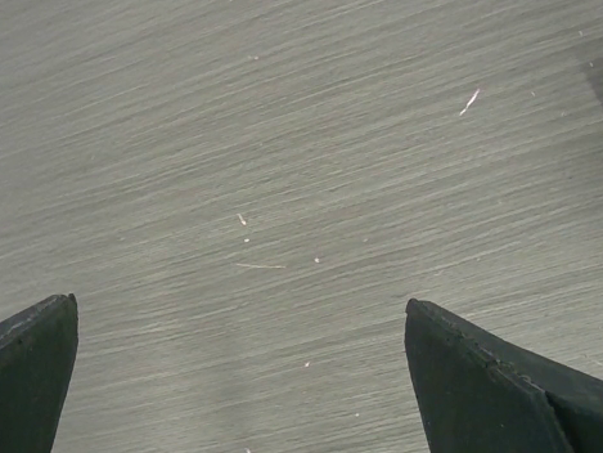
How far from the point at (100, 304) is the point at (395, 299)?
a. 38.9 centimetres
b. 22.2 centimetres
c. 68.2 centimetres
b
Estimate the true distance between the point at (80, 424) and the point at (199, 196).
a. 13.4 centimetres
b. 9.3 centimetres
c. 19.2 centimetres
d. 27.5 centimetres
c
From where this photo was taken, how far away is the point at (100, 304)?
a. 27.3 centimetres
b. 41.8 centimetres
b
I want to know how far the point at (80, 424) is from the camera.
a. 38.7 centimetres
b. 73.1 centimetres
c. 260.5 centimetres
d. 138.0 centimetres
a
Of the point at (199, 196) and the point at (395, 299), which sits deeper in the scene?
a. the point at (199, 196)
b. the point at (395, 299)
a
What distance separates the point at (62, 79) from the camera?
a. 108.2 centimetres
b. 50.7 centimetres
b
